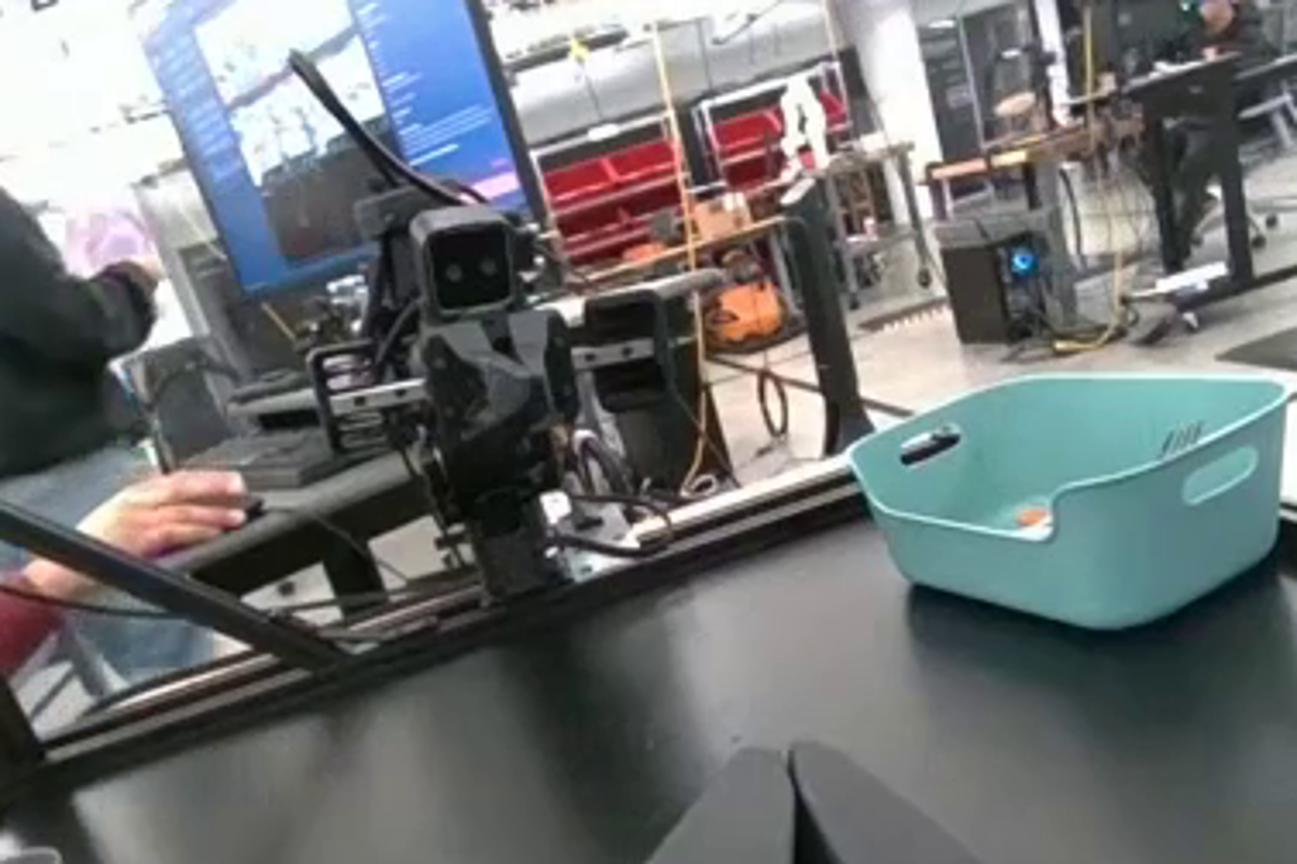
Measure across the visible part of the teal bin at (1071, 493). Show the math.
Physical size ≈ 20.8 cm
Edges: (872, 502), (1278, 502)
Size in the image = 1278 - 872 = 406 px
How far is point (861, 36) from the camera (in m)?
4.34
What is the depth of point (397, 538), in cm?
125.2
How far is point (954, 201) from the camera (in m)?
4.57
